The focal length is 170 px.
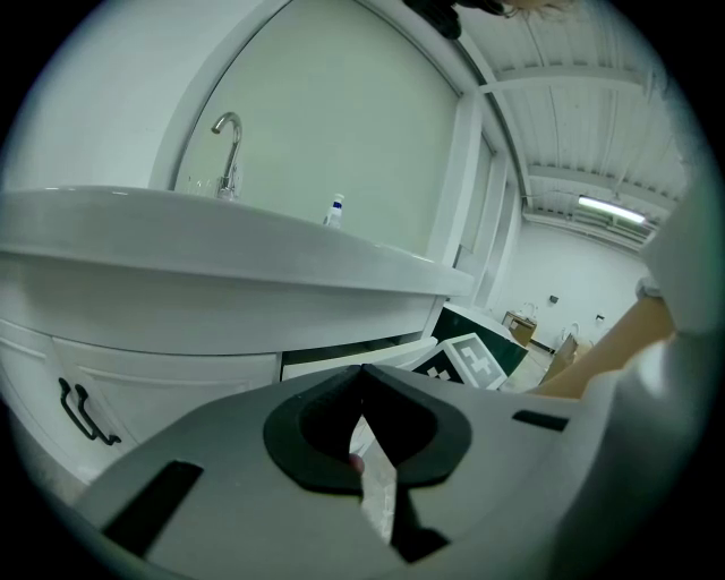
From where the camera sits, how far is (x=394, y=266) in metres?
0.175

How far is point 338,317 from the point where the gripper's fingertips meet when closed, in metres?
0.099

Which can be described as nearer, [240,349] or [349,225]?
[240,349]

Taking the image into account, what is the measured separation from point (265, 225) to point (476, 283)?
7.043ft

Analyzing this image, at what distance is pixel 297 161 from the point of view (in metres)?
0.571

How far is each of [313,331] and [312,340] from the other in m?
0.013

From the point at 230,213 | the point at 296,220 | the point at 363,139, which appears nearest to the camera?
the point at 230,213

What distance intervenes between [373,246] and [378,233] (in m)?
0.827

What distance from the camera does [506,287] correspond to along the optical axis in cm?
284.0

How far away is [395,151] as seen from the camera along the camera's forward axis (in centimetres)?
80.1

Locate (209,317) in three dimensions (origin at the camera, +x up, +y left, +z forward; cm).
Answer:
(-2.6, 13.0, 11.9)

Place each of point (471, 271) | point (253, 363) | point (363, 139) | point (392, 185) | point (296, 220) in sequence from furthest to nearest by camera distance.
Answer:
point (471, 271) > point (392, 185) > point (363, 139) > point (253, 363) > point (296, 220)

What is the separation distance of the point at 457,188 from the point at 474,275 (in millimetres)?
1086

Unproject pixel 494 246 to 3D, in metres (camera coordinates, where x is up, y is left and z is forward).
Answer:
(0.626, -2.009, 2.137)

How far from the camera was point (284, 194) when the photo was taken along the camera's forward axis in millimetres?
594

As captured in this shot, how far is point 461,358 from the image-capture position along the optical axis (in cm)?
14.2

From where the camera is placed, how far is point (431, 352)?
0.159 metres

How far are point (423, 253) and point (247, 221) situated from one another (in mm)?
1271

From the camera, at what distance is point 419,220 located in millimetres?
1087

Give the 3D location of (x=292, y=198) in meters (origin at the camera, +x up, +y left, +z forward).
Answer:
(0.360, 0.269, 0.618)

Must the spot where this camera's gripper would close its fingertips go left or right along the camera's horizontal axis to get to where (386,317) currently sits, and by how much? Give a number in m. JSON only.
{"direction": "right", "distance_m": 0.033}

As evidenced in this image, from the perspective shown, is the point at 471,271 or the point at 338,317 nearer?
the point at 338,317

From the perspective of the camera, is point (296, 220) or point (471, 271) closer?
point (296, 220)

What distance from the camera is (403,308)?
0.274 metres

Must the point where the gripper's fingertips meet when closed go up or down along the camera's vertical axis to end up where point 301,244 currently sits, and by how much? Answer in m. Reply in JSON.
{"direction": "up", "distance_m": 0.084}

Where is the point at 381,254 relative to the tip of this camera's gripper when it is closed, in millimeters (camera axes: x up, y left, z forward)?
(85, -12, 49)

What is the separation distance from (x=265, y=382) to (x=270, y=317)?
89 mm
